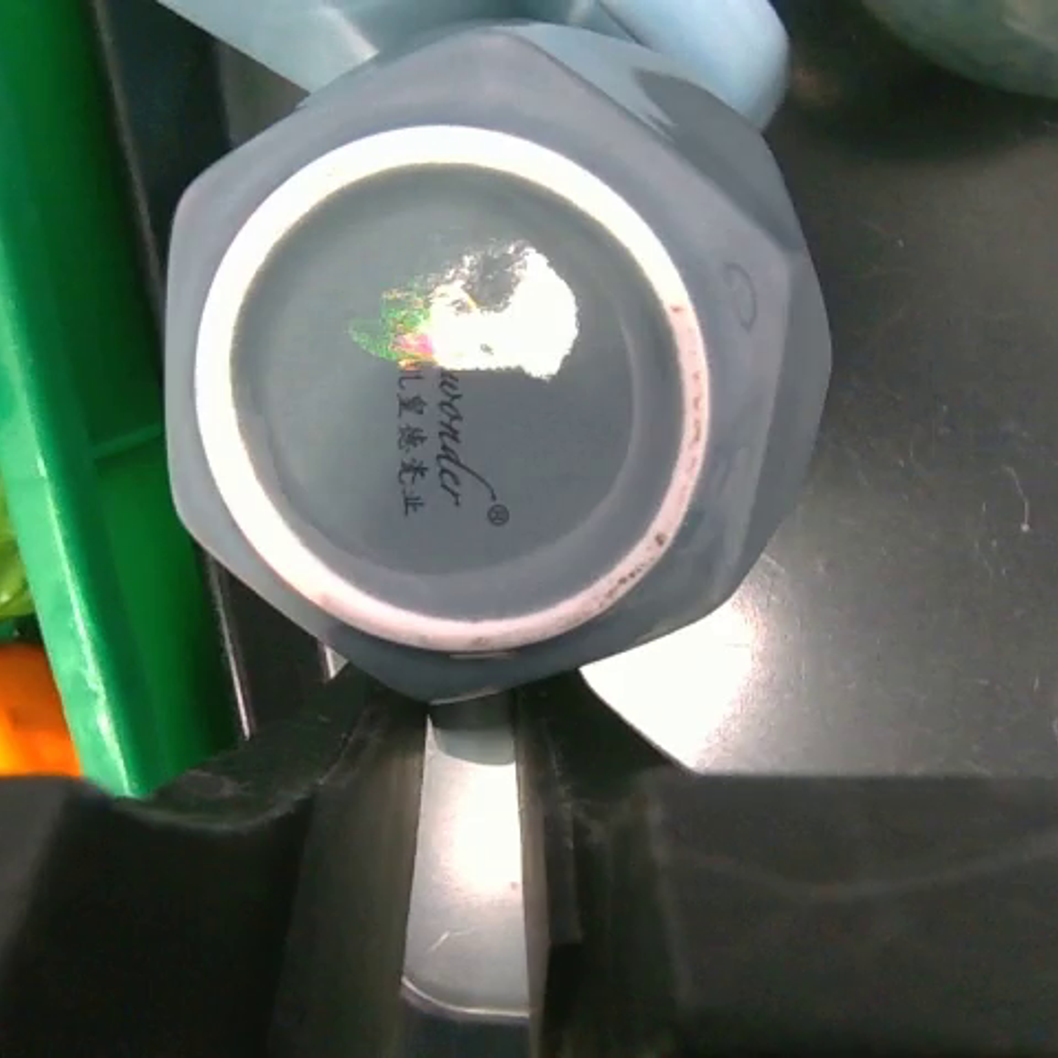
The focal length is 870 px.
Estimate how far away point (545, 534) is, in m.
0.084
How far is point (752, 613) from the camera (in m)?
0.196
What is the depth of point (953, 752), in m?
0.197
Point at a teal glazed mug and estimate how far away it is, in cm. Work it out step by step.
Position in the image: (497, 325)
Opposite edges: (173, 474), (804, 241)
Size in the image = √((804 − 173)² + (474 − 241)²) = 673 px
Actual size ≈ 6.7 cm
Depth = focal length × actual size ÷ size in the image = 870 × 6.7 ÷ 673 = 8.7 cm
